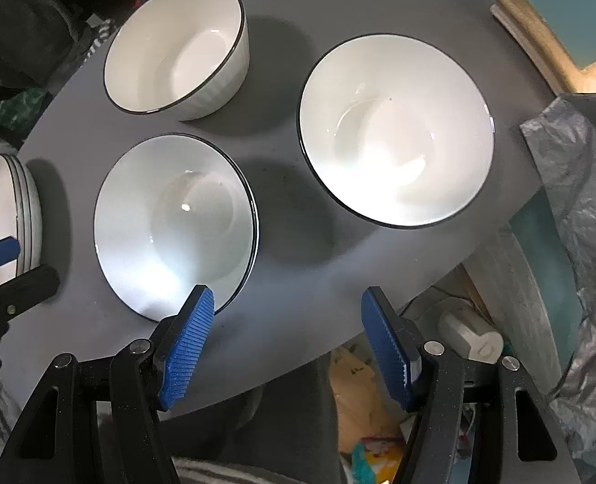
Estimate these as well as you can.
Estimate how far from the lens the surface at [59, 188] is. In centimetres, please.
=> 21.2
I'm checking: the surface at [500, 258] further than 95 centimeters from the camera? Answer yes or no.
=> no
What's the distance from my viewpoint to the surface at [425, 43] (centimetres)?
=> 11.6
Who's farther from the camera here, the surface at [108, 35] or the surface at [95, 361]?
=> surface at [108, 35]
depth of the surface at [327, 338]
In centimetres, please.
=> 19.4
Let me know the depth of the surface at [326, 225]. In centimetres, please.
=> 18.7
